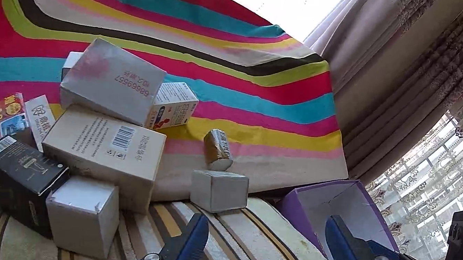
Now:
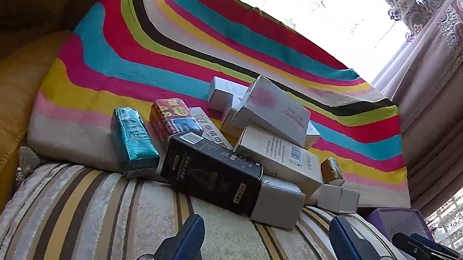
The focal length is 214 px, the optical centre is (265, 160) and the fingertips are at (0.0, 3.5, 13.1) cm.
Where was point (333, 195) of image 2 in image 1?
[203, 186]
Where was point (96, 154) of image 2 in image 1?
out of view
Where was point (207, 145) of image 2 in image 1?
[10, 151]
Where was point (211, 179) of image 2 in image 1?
[10, 196]
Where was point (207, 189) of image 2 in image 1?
[11, 209]
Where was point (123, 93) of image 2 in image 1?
out of view
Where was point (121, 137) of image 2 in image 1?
out of view
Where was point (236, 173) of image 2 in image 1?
[21, 187]
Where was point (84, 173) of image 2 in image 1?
out of view
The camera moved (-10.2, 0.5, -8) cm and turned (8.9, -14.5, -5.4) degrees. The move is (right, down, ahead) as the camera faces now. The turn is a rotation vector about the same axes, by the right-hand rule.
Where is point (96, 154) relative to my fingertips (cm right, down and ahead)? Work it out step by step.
Same point in image 1: out of view, so can't triangulate
Depth by eye ≈ 15.8 cm
Right of the camera ≈ -16.3 cm
Down from the camera ≈ -0.6 cm
Offset = (right, down, depth) - fingertips = (-16.3, -0.6, 15.8) - (0.0, 3.5, 13.1) = (-16.3, -4.1, 2.7) cm
Is that point where the fingertips would close? no
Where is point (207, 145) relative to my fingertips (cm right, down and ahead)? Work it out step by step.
Same point in image 1: (10, 151)
Lens distortion: too large to triangulate
Depth by eye ≈ 18.6 cm
Right of the camera ≈ -5.2 cm
Down from the camera ≈ -1.4 cm
Offset = (right, down, depth) - fingertips = (-5.2, -1.4, 18.6) - (0.0, 3.5, 13.1) = (-5.2, -4.9, 5.5) cm
Is that point where the fingertips would close? no
